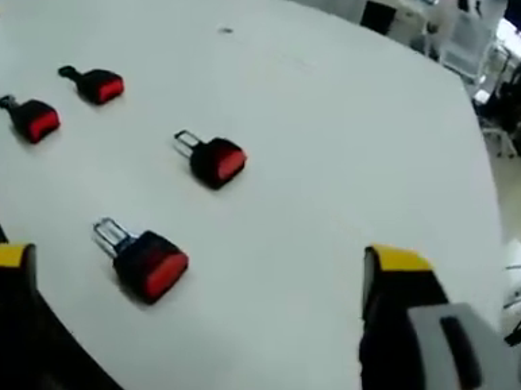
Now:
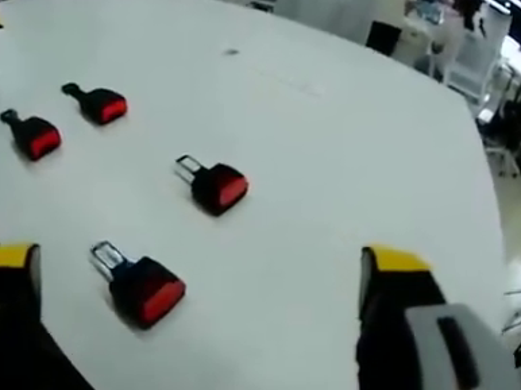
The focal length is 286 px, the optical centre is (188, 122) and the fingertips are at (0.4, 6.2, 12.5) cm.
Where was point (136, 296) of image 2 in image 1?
[140, 270]
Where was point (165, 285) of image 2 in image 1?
[168, 258]
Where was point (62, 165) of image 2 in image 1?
[61, 146]
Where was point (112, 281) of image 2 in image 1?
[116, 257]
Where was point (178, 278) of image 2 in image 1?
[181, 251]
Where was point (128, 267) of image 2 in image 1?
[131, 243]
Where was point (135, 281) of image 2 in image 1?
[138, 256]
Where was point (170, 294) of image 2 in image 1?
[173, 268]
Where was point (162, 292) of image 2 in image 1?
[165, 265]
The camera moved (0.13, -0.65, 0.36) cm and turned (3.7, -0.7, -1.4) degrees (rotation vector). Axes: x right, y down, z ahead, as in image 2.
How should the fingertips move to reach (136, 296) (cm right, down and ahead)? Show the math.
Same point in image 1: (140, 270)
Lens distortion: too large to triangulate
Depth by eye ≈ 18.7 cm
Right of the camera ≈ -4.0 cm
Down from the camera ≈ 13.3 cm
Offset = (right, down, depth) - fingertips = (-4.0, 13.3, 18.7) - (0.4, 6.2, 12.5) = (-4.4, 7.1, 6.2) cm
Between the fingers? no
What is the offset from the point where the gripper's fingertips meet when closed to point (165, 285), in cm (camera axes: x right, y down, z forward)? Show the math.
Same point in image 1: (168, 258)
Lens distortion: too large to triangulate
Depth by eye ≈ 19.8 cm
Right of the camera ≈ -1.8 cm
Down from the camera ≈ 12.8 cm
Offset = (right, down, depth) - fingertips = (-1.8, 12.8, 19.8) - (0.4, 6.2, 12.5) = (-2.2, 6.6, 7.3) cm
Between the fingers? no
